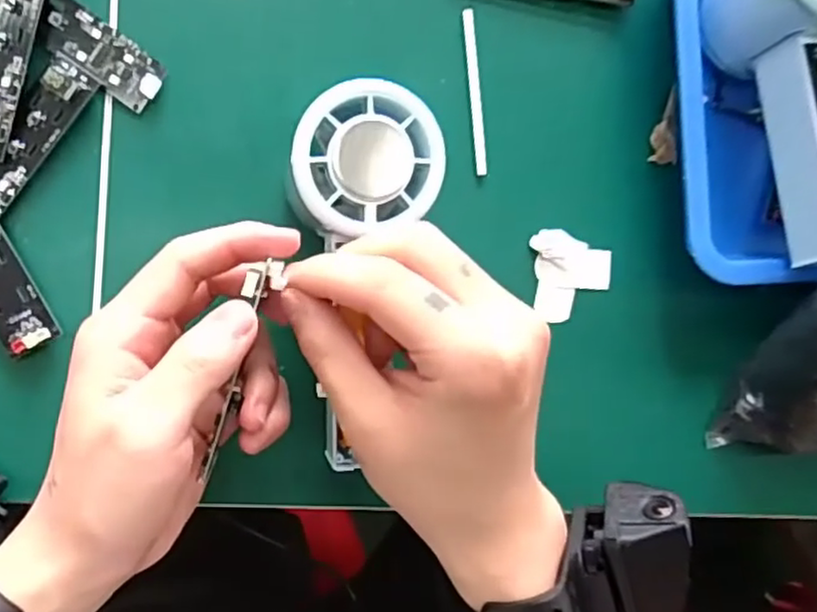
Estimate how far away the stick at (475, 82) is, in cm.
32.0
